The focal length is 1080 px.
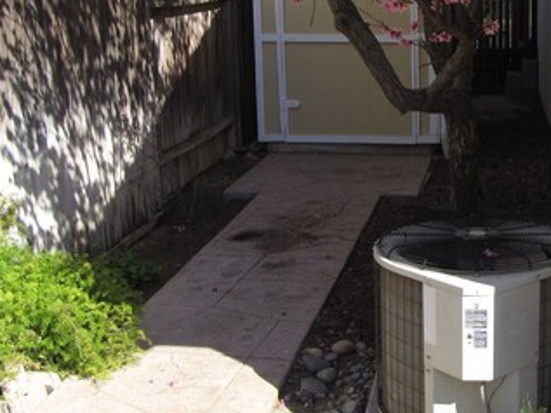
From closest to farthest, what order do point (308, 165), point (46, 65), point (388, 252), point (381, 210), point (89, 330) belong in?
point (388, 252) < point (89, 330) < point (46, 65) < point (381, 210) < point (308, 165)

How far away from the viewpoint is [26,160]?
6.85 metres

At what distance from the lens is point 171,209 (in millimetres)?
9161

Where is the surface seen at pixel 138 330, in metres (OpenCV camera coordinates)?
(-0.75, 0.68, 5.98)

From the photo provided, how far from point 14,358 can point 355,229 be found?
11.4 ft

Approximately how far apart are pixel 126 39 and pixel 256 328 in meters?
3.01

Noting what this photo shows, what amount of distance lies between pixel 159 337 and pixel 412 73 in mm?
5274

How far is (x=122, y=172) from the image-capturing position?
8.22 metres

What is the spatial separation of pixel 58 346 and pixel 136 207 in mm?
2926

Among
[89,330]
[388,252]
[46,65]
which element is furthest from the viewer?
[46,65]

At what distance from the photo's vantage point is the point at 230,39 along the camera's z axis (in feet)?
36.9

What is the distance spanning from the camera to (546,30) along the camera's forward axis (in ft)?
44.2

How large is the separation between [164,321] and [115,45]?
8.36 feet

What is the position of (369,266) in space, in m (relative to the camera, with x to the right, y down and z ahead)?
(0.65, 0.41, 7.41)

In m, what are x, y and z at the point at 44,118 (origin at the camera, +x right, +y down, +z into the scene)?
(-1.49, -0.57, 7.06)

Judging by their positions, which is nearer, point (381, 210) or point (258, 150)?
point (381, 210)

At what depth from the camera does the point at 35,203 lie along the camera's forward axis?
6.94 metres

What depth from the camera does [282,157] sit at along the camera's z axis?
36.7 ft

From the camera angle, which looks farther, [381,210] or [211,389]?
[381,210]

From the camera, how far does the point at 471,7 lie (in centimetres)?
665

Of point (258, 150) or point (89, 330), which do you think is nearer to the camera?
point (89, 330)

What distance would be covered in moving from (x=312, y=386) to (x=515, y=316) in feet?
5.14

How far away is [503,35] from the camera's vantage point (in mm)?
16087
